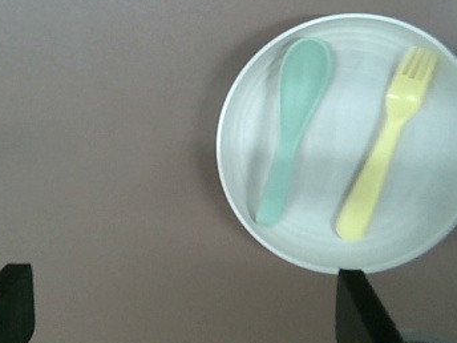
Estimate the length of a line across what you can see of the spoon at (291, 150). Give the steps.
Actual size ≈ 14.2 cm
Edges: (281, 215), (311, 38)
Apparent size = √((311 - 281)² + (215 - 38)²) = 180 px
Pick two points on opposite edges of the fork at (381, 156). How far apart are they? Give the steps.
Actual size ≈ 16.0 cm
Edges: (349, 239), (423, 48)
Apparent size = √((423 - 349)² + (239 - 48)²) = 205 px
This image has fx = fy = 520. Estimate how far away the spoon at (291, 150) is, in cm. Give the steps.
Distance = focal length × actual size / apparent size = 520 × 14.2 / 180 = 41.0 cm
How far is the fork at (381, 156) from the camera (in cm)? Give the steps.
Distance = focal length × actual size / apparent size = 520 × 16.0 / 205 = 40.6 cm
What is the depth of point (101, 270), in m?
0.428
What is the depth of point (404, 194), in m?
0.409
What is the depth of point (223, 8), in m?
0.392
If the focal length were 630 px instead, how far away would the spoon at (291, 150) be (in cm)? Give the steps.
Distance = focal length × actual size / apparent size = 630 × 14.2 / 180 = 49.7 cm
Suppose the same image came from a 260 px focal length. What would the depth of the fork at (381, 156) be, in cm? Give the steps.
Distance = focal length × actual size / apparent size = 260 × 16.0 / 205 = 20.3 cm
